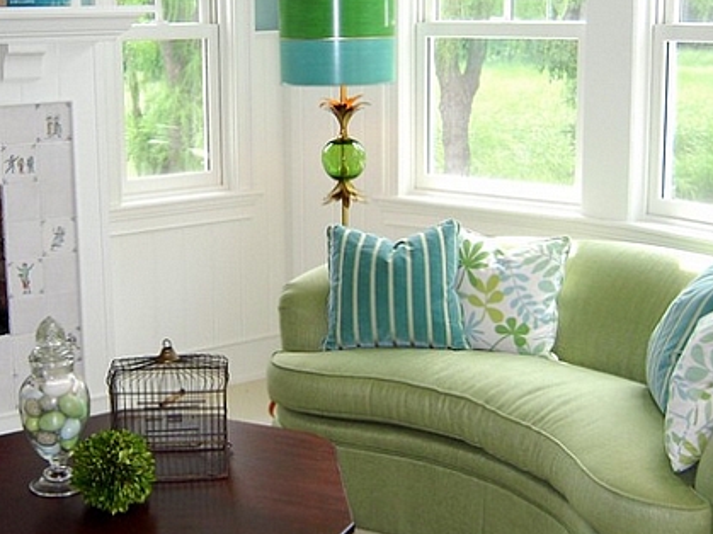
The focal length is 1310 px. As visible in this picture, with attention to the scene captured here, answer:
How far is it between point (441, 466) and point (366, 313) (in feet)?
1.92

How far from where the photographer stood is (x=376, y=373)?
4.03 metres

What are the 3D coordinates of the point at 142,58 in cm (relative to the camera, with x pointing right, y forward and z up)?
(-87, 527, 85)

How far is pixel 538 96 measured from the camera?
507 cm

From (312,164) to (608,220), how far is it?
140 cm

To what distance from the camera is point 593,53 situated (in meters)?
4.75

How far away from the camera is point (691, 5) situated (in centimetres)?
458

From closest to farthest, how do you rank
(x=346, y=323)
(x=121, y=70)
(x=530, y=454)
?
(x=530, y=454) → (x=346, y=323) → (x=121, y=70)

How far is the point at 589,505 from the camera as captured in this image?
10.7 feet

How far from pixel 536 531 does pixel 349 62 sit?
1.71 m

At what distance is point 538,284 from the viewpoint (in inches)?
166

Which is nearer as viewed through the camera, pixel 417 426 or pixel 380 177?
pixel 417 426

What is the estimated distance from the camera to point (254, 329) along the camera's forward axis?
5.72m

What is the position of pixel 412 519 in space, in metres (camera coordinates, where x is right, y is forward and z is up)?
(0.17, 4.02, -0.77)

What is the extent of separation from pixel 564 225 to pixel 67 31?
193cm

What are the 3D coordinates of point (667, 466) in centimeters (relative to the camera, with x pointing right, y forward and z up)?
(76, 326, -49)

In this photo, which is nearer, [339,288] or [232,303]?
[339,288]

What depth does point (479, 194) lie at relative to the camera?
17.3 ft

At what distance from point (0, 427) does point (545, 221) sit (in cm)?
215

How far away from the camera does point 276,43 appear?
5.55 m

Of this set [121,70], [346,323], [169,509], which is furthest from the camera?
[121,70]

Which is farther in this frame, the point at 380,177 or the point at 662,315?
the point at 380,177

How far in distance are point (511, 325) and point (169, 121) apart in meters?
1.91
